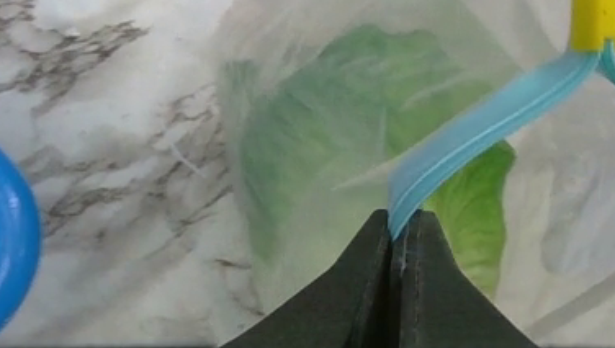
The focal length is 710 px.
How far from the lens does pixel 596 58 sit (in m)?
0.14

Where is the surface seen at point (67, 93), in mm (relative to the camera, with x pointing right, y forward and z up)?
(-122, 394, 43)

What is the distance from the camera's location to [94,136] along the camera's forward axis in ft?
1.29

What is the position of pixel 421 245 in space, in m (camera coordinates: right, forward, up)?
(0.019, 0.116, -0.012)

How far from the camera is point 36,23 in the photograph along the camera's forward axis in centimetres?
39.6

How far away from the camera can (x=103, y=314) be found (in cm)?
38.1

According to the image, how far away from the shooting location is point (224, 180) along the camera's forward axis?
0.41 metres

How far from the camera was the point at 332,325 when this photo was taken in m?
0.09

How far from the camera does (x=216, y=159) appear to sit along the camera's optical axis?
407 millimetres

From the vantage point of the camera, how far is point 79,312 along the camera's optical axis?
1.242ft

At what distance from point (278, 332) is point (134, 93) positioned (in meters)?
0.33

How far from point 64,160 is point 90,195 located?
0.072 feet

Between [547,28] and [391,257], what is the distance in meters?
0.40

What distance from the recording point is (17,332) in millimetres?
371

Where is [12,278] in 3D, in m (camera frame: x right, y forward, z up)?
(-0.096, 0.257, -0.034)

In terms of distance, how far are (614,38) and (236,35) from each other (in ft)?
1.01
